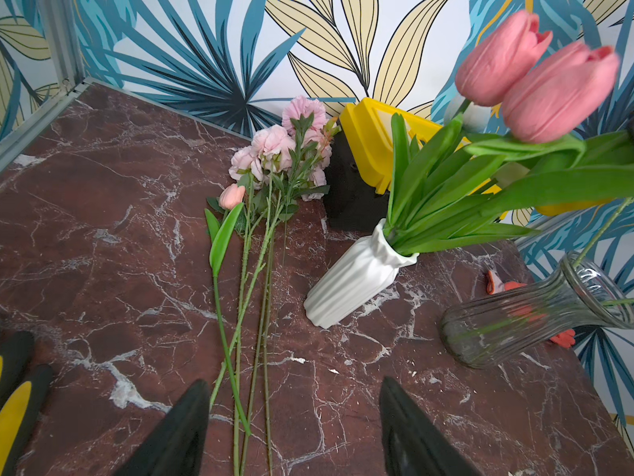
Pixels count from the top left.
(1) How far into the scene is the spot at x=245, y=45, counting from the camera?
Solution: about 464 mm
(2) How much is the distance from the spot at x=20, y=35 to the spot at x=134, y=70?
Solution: about 153 mm
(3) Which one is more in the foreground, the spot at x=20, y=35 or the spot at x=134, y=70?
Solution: the spot at x=20, y=35
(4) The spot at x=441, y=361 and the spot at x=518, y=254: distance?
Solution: about 536 mm
